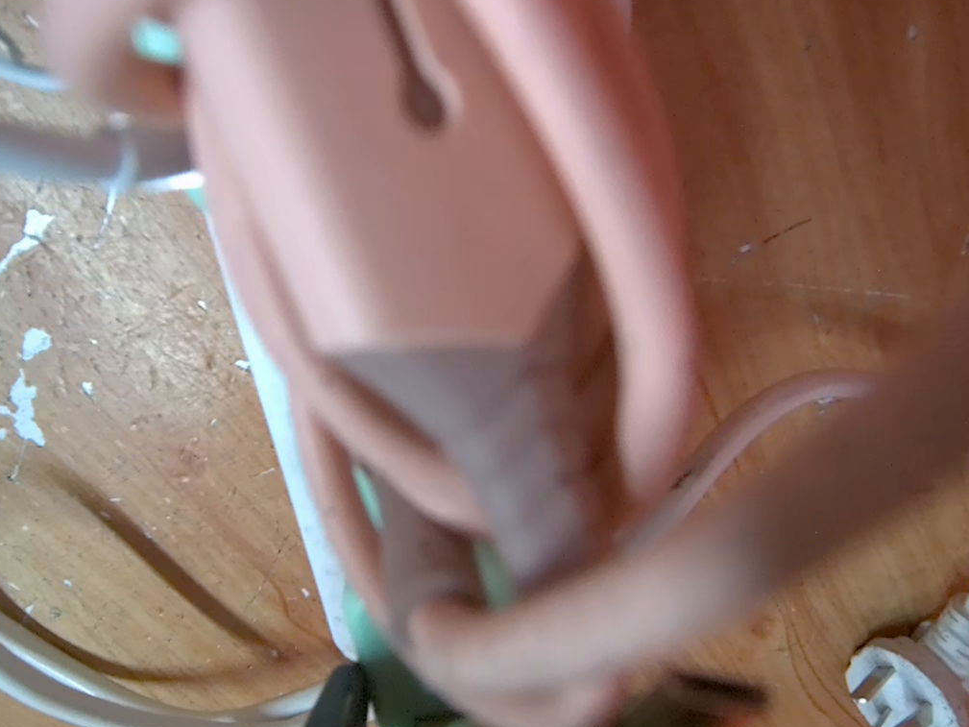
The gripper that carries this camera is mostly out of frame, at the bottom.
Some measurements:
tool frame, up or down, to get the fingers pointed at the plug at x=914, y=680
Down.
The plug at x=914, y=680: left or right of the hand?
Right.
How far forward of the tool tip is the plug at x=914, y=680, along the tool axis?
About 6.7 centimetres.
